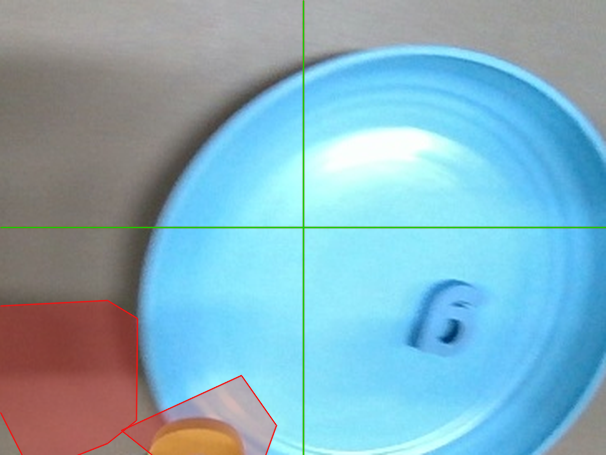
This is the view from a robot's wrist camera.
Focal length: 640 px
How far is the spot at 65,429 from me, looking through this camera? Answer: 25.4 centimeters.
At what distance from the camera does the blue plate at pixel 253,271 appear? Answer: 25.2 centimeters.
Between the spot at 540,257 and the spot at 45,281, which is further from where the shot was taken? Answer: The spot at 540,257.
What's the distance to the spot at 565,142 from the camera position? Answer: 25.7 centimeters.
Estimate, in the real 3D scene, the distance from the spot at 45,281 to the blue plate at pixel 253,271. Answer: 8.0 centimeters.
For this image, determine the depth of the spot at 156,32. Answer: 22.7 centimeters.
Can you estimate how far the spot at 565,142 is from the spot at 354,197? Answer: 8.3 centimeters.
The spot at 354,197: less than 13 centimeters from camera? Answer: Nope.
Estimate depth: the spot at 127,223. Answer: 24.0 centimeters.
